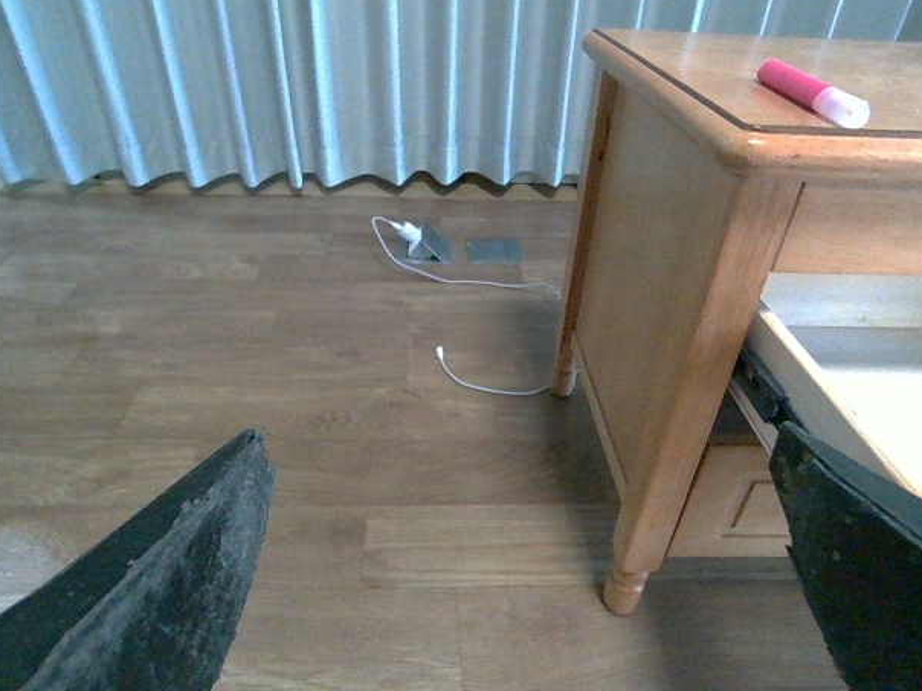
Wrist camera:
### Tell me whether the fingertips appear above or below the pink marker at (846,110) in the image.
below

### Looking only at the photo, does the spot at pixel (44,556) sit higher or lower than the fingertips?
lower

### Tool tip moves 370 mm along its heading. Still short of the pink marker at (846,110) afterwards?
no

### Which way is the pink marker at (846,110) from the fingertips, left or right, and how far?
21.6 cm right

